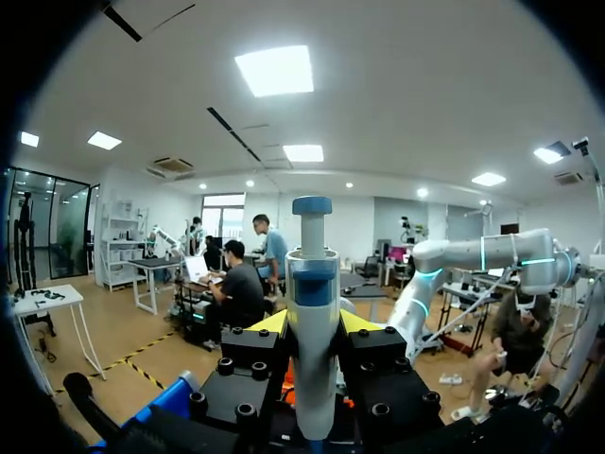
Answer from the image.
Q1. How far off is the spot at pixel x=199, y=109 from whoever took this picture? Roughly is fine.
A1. 165 cm

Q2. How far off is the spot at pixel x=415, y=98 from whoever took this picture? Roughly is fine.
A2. 143 cm

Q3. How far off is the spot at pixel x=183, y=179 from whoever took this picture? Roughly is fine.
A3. 384 cm

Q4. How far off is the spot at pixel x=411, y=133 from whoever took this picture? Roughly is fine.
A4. 212 cm

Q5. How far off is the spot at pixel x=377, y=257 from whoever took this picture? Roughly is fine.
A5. 502 cm

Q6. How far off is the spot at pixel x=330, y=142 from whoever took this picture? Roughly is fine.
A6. 267 cm

